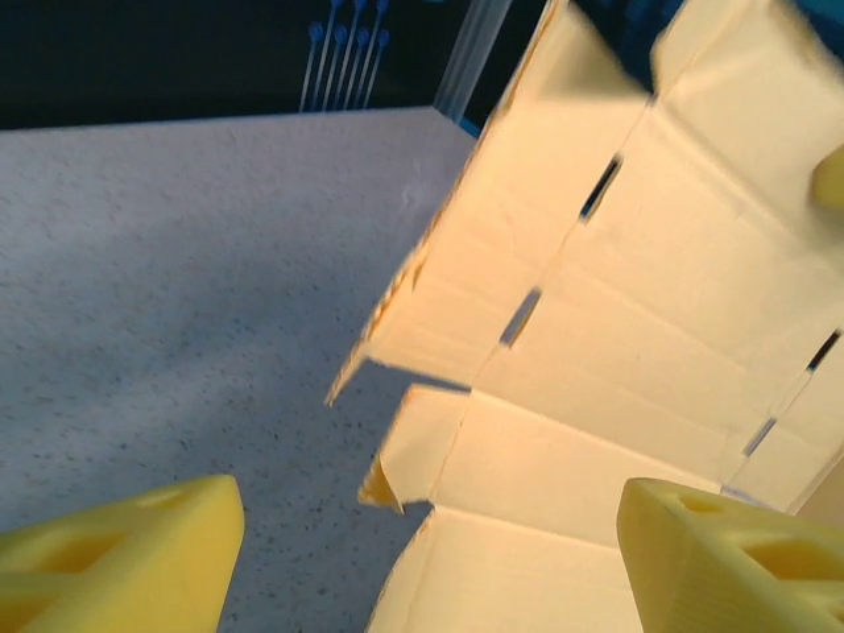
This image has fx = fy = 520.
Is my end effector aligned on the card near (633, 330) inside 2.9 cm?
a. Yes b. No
b.

